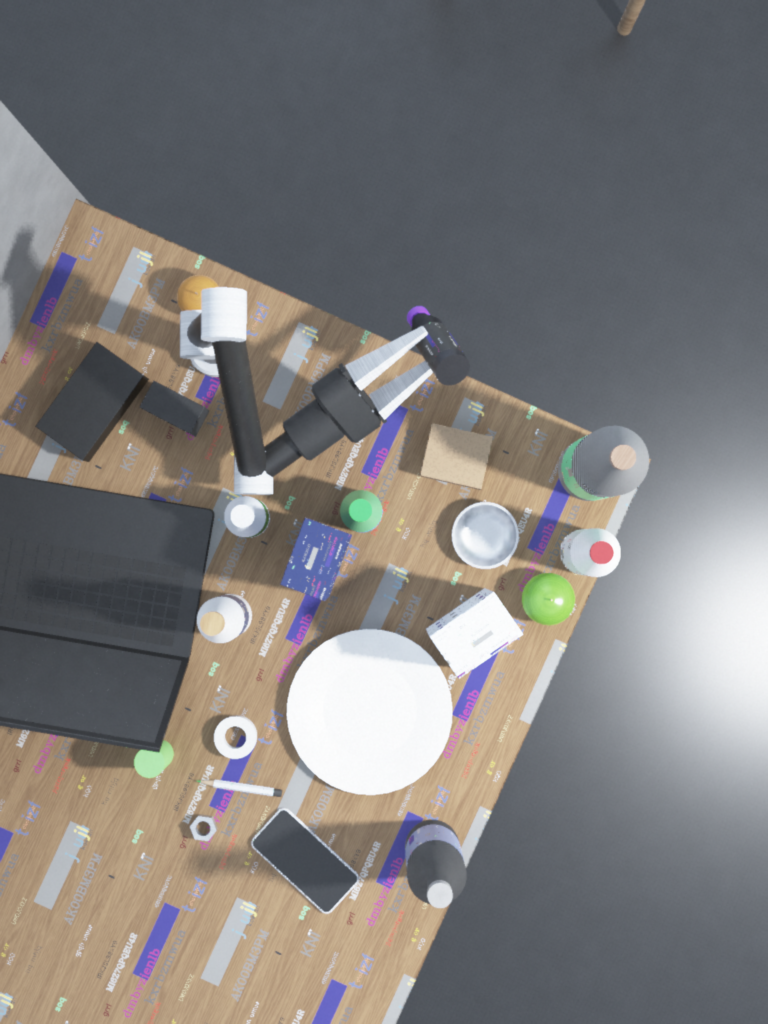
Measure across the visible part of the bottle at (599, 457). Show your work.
Real size: about 8.5 cm
Edge pixels: (588, 434), (618, 495)
Size in pixels = sqrt((618 - 588)^2 + (495 - 434)^2) = 68 px
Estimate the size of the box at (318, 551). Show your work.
Real size: about 9.0 cm
Edge pixels: (303, 592), (328, 526)
Size in pixels = sqrt((328 - 303)^2 + (592 - 526)^2) = 71 px
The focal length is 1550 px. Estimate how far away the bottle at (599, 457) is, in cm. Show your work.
Depth = focal length * real size / size in pixels = 1550 * 8.5 / 68 = 193.8 cm
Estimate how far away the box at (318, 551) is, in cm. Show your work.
Depth = focal length * real size / size in pixels = 1550 * 9.0 / 71 = 196.5 cm
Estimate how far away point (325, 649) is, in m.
2.148
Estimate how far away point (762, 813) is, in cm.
305.2
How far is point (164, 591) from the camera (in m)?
2.155
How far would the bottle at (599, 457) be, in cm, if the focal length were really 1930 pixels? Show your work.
Depth = focal length * real size / size in pixels = 1930 * 8.5 / 68 = 241.2 cm
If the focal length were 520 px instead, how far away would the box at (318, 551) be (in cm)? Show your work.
Depth = focal length * real size / size in pixels = 520 * 9.0 / 71 = 65.9 cm
